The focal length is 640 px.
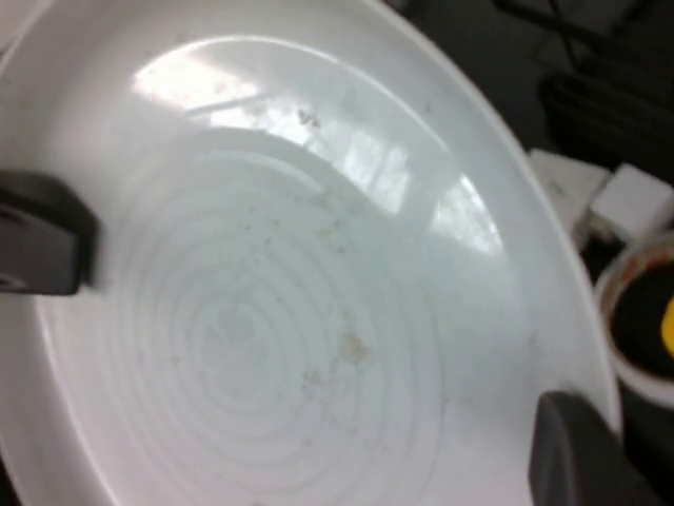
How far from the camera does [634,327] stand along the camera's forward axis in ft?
1.210

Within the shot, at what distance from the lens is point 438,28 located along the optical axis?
1.807ft

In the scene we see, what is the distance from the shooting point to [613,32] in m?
0.451

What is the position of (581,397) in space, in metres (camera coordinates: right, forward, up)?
(0.043, 0.113, -0.023)

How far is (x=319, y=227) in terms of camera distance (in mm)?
158

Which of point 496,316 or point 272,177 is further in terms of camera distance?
point 272,177

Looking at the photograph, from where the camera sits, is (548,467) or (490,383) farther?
(490,383)

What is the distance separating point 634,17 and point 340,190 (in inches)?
15.40

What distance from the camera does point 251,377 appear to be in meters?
0.181

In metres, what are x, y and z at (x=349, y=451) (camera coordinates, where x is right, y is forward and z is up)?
(0.004, 0.165, -0.048)

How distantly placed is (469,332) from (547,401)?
1.22 inches

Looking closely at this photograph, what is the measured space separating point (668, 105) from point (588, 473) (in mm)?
385

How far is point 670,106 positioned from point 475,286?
33.8 centimetres

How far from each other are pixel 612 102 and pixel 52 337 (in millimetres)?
364

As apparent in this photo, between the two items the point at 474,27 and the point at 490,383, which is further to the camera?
the point at 474,27

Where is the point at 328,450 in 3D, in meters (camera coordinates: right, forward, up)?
(-0.002, 0.168, -0.048)

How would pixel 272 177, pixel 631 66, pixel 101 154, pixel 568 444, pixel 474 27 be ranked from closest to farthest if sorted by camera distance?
pixel 568 444
pixel 272 177
pixel 101 154
pixel 631 66
pixel 474 27

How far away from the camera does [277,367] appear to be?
6.86 inches

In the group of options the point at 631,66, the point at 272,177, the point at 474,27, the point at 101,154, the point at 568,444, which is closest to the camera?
the point at 568,444

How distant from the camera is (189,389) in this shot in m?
0.196

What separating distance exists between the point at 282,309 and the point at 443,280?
0.156 feet

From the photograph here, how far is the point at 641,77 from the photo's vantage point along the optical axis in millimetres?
422

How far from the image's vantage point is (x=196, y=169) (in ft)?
0.572
